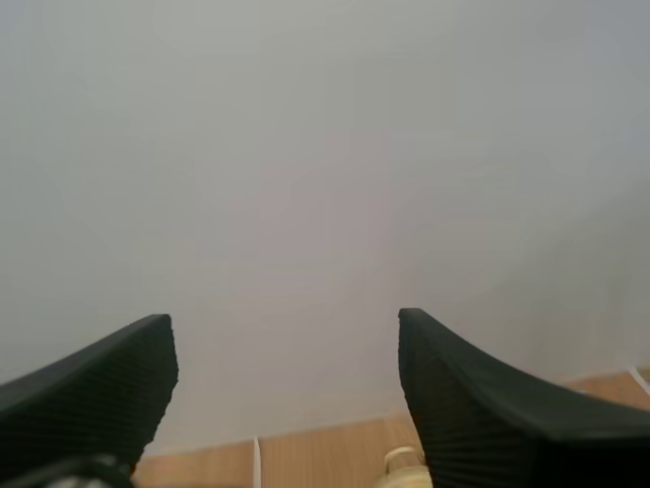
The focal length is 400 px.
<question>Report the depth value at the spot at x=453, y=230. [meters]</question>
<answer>0.423 meters</answer>
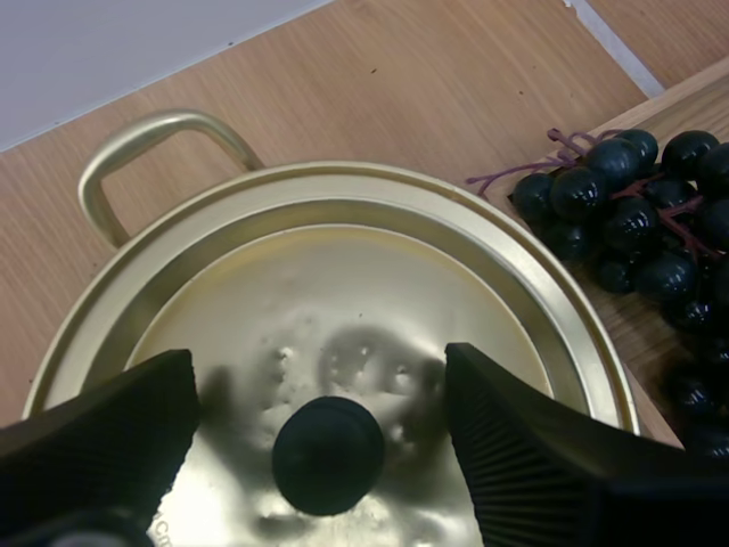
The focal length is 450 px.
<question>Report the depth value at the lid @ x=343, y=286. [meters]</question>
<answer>0.137 meters</answer>
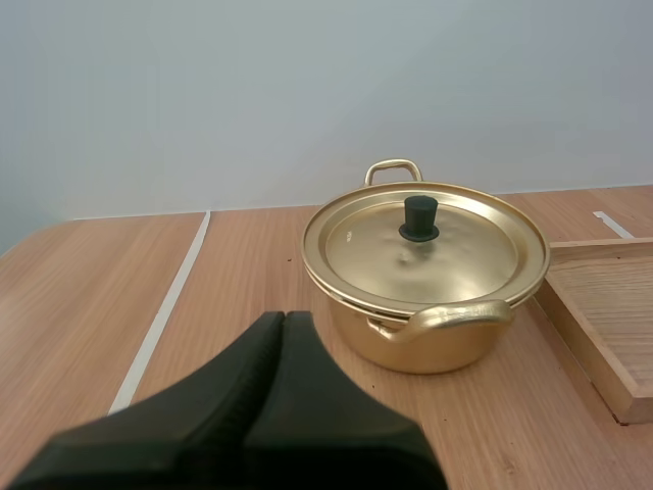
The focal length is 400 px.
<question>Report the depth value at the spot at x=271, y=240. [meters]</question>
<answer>0.436 meters</answer>
